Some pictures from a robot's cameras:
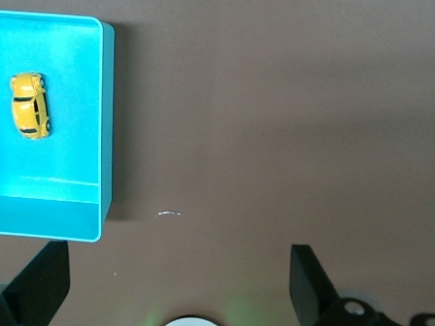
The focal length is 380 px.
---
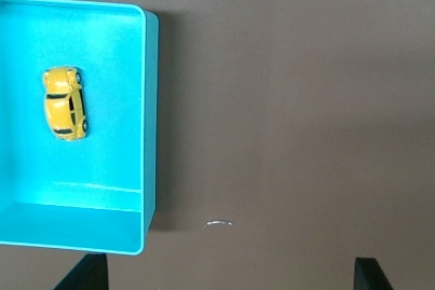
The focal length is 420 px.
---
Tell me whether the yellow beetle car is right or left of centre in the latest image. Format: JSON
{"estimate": "left"}

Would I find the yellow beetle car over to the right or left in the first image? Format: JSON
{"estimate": "left"}

